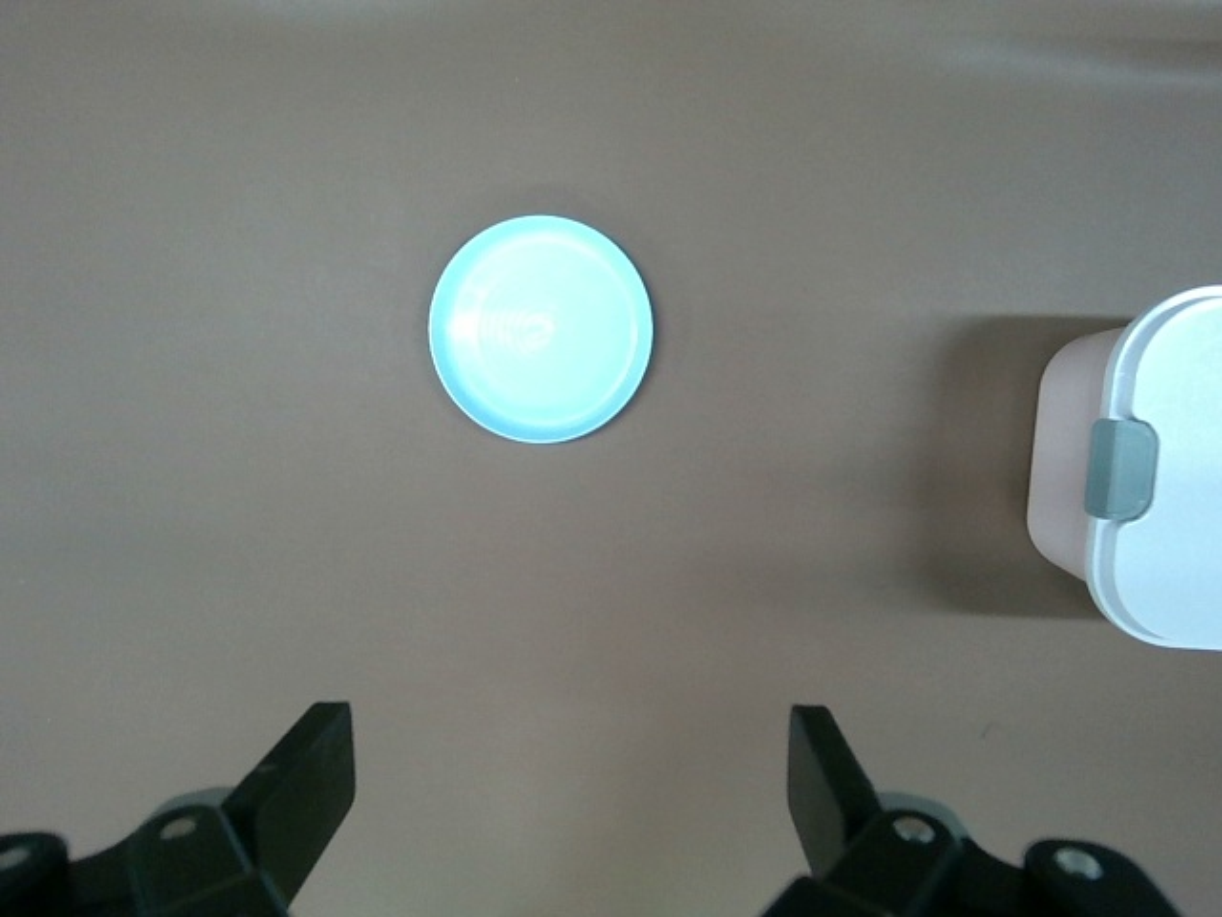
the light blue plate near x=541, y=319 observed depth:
62 centimeters.
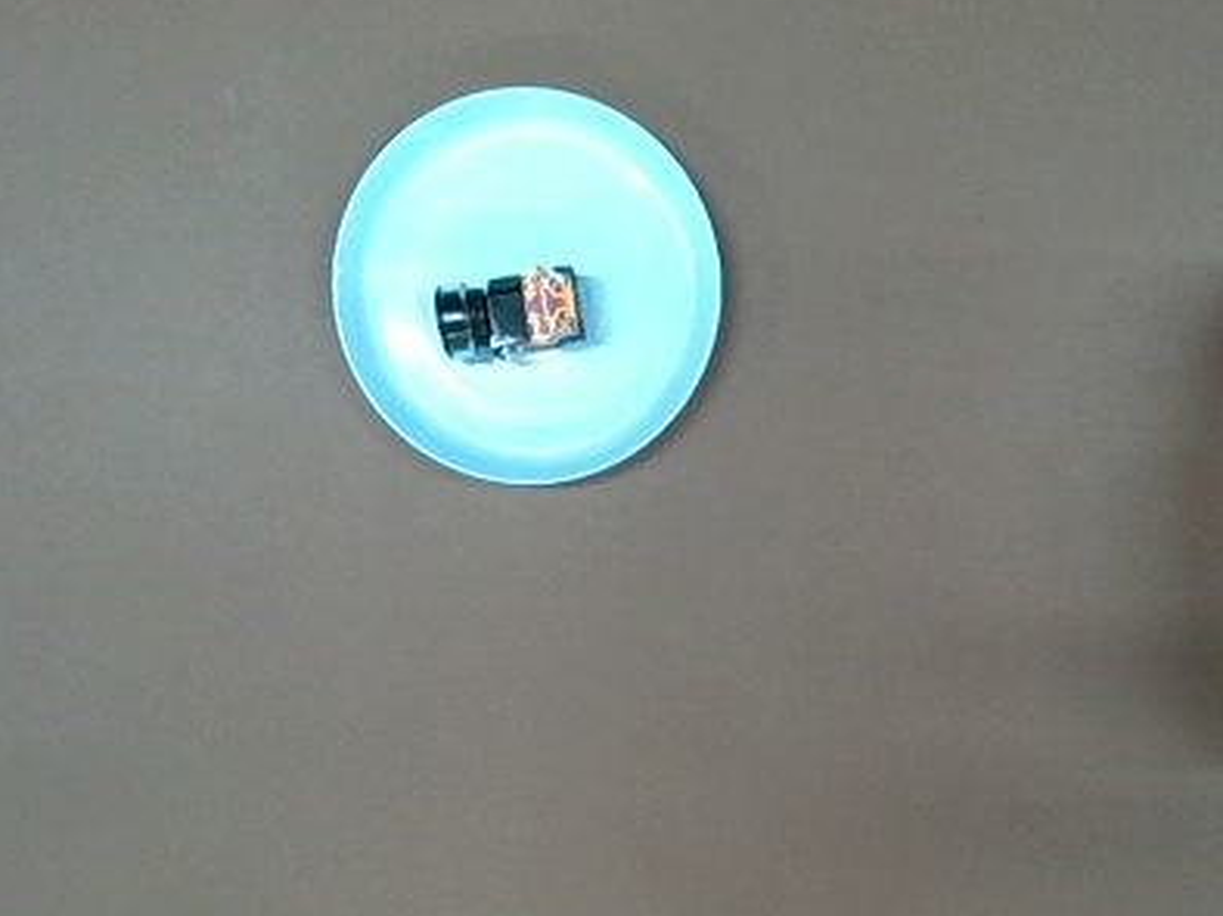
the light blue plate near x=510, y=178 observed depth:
58 centimeters.
